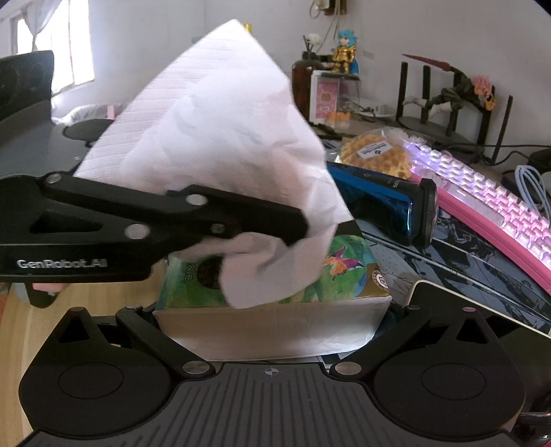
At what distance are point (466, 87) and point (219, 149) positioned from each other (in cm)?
55.5

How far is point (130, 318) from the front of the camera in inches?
2.90

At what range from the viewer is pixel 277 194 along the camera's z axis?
106 millimetres

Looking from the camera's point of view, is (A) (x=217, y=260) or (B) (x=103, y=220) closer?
(B) (x=103, y=220)

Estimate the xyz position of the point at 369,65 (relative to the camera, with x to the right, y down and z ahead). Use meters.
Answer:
(0.288, -0.488, 0.611)

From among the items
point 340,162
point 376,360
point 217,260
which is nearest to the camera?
point 376,360

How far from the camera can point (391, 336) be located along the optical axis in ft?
0.225

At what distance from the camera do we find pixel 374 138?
0.930 feet

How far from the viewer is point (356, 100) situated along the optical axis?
0.604 meters

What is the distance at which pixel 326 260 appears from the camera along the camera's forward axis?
0.110 meters

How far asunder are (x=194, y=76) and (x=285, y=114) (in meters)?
0.040

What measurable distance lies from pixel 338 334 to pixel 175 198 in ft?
0.273

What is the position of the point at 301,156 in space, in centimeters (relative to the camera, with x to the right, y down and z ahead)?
(1.2, -3.1, 10.4)

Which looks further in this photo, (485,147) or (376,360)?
(485,147)

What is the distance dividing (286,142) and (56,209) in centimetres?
9.0

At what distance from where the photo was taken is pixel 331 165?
0.748 feet

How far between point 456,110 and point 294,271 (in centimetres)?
53.5

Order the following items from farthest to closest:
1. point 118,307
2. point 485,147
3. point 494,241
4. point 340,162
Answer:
point 485,147 > point 340,162 > point 494,241 > point 118,307

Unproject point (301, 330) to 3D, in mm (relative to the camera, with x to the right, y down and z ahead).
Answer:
(11, 39, 96)

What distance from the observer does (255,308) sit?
0.094 meters

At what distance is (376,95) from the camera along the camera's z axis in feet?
2.082

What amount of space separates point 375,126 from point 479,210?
1.124 ft
